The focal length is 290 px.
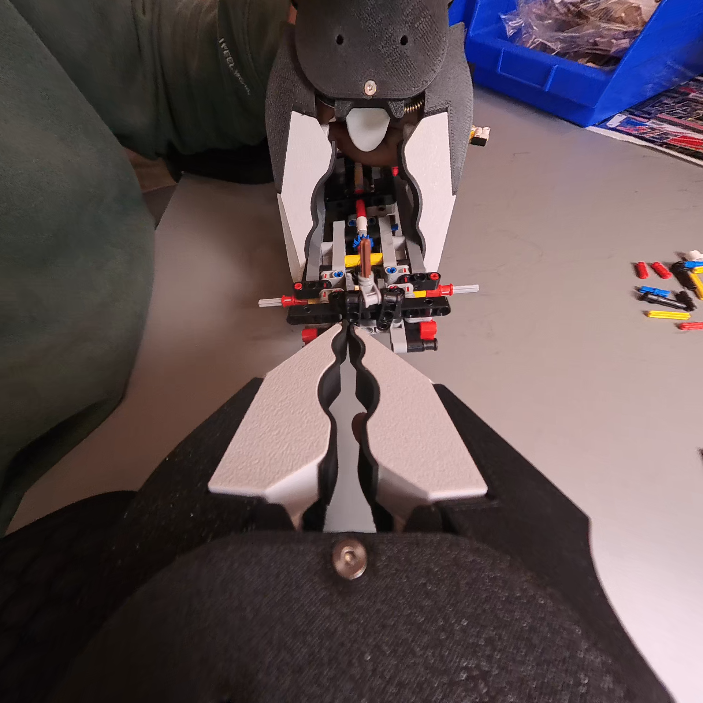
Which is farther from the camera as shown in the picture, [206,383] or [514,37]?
[514,37]

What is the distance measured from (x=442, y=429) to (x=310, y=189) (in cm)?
15.6

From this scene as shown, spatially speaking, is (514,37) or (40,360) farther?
(514,37)

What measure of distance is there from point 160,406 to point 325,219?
0.183 m

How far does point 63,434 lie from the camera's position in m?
0.192

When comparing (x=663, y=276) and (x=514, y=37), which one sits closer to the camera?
(x=663, y=276)

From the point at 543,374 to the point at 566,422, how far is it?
3.3 centimetres

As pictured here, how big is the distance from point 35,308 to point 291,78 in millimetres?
198

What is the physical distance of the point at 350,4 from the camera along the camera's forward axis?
0.133 meters

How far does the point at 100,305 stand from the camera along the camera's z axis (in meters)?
0.217

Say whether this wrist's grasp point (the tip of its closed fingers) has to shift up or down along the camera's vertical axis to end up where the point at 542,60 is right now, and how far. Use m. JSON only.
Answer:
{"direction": "up", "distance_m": 0.308}

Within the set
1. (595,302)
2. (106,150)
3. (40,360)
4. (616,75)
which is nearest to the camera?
(40,360)

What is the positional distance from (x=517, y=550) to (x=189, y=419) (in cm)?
20.4

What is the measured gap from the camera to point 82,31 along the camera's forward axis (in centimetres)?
23.1

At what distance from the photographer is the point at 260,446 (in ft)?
0.240

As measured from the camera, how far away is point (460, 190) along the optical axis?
30.3cm

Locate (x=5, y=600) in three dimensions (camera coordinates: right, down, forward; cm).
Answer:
(-16.5, 11.9, 14.0)

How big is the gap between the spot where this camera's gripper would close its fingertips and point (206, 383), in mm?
128

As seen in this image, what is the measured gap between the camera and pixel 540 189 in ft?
0.964

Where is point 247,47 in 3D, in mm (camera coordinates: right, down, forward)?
(-79, -231, 224)

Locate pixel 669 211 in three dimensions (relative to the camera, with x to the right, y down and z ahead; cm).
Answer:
(28.3, -12.5, 26.2)

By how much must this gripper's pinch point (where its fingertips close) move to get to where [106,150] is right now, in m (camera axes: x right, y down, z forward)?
(-0.206, -0.155, 0.096)

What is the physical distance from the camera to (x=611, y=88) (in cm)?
30.2

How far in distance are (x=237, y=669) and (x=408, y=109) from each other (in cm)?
21.1

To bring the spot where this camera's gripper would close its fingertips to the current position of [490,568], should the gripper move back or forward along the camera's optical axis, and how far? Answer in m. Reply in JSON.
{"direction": "back", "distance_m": 0.104}

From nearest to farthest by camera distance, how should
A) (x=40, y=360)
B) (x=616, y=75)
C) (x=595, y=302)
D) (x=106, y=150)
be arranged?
(x=40, y=360) < (x=595, y=302) < (x=106, y=150) < (x=616, y=75)

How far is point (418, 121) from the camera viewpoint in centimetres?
16.3
